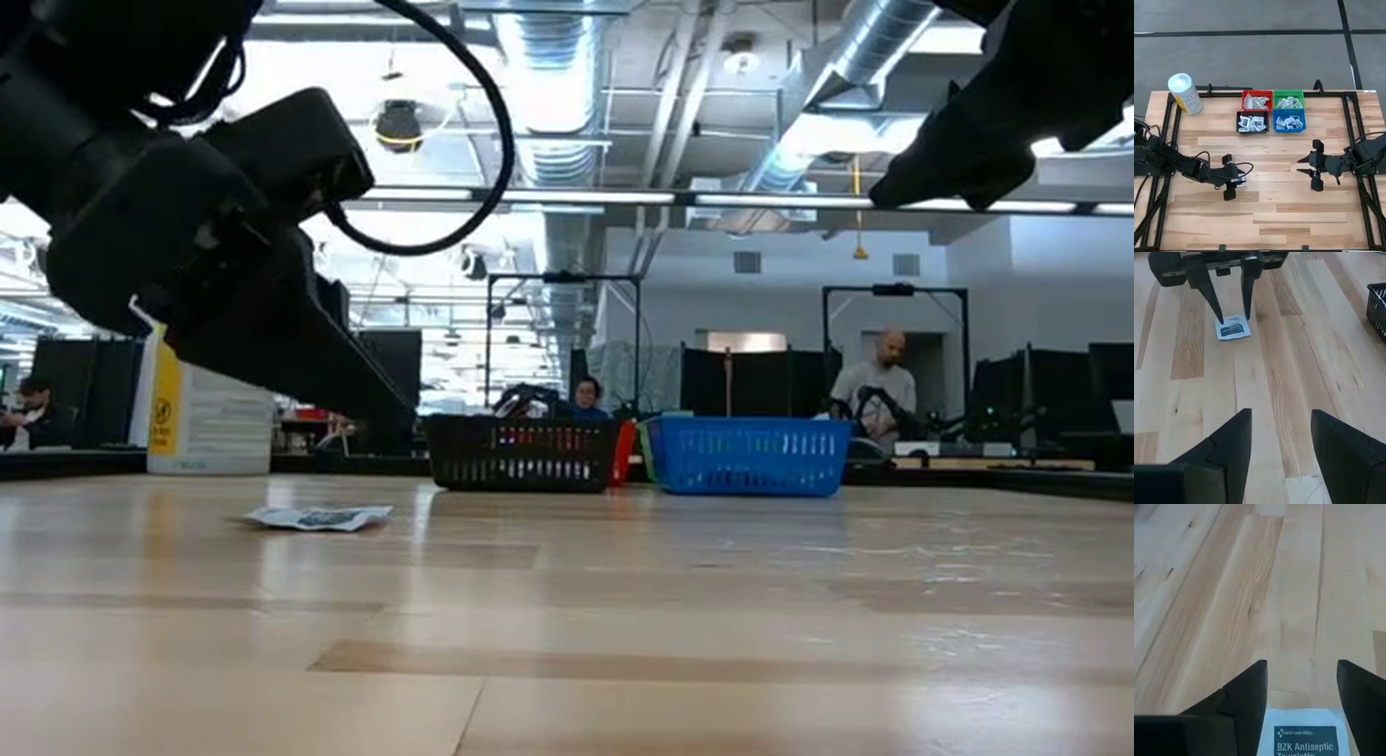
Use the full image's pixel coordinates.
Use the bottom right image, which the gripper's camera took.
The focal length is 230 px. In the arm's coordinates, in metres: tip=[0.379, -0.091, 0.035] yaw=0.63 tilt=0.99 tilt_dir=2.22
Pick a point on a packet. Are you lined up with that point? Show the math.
Packet: pixel (1304, 739)
Spot straight below the gripper: (1301, 702)
Gap right in the image ≈ 0.000 m
Gap up in the image ≈ -0.022 m
Image right, in the arm's axes = (cos(yaw), sin(yaw)) = (cos(0.63), sin(0.63)) = (0.808, 0.589)
Image up, in the arm's axes = (-sin(yaw), cos(yaw)) = (-0.589, 0.808)
Move = gap right * image right + gap up * image up = 0.000 * (0.808, 0.589) + (-0.022) * (-0.589, 0.808) = (0.013, -0.018) m
Target = tip + move = (0.379, -0.091) + (0.013, -0.018) = (0.392, -0.109) m
Distance to move = sqrt(0.013^2 + (-0.018)^2) = 0.022 m
Lined up (within 0.02 m)? 0.022 >= 0.02, so no
